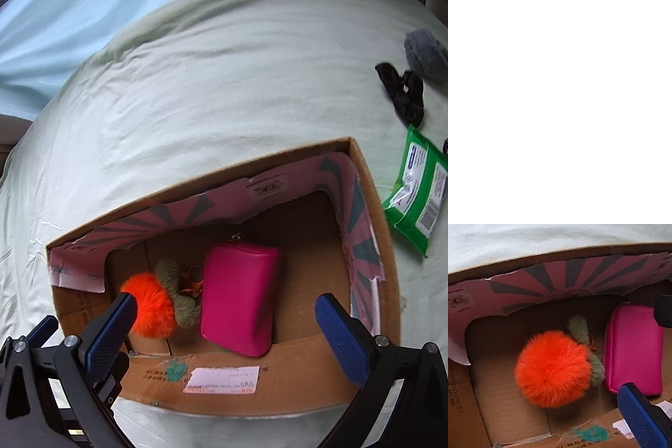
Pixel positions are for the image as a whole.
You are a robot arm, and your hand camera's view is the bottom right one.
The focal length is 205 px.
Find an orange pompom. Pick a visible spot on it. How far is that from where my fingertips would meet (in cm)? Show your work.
Where the fingertips would meet: pixel (531, 385), depth ≈ 13.1 cm
Orange pompom: pixel (552, 369), depth ≈ 17.6 cm
Forward = object depth - fingertip depth = 17.6 - 13.1 = 4.5 cm
Right of the fingertips ≈ 1.8 cm
Down from the fingertips ≈ -0.2 cm
Straight-line distance = √(forward² + right² + down²) = √(4.5² + 1.8² + (-0.2)²) = 4.9 cm
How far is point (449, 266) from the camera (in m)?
0.265
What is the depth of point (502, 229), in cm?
27.7
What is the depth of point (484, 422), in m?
0.208
